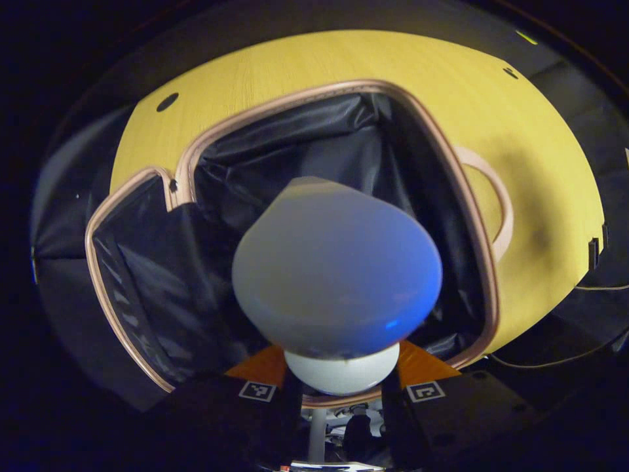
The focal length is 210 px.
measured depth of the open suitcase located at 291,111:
16.1 centimeters
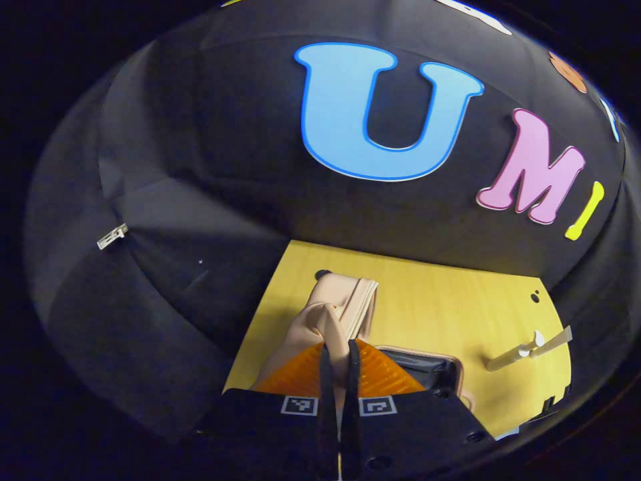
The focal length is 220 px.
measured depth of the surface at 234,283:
67.7 centimeters
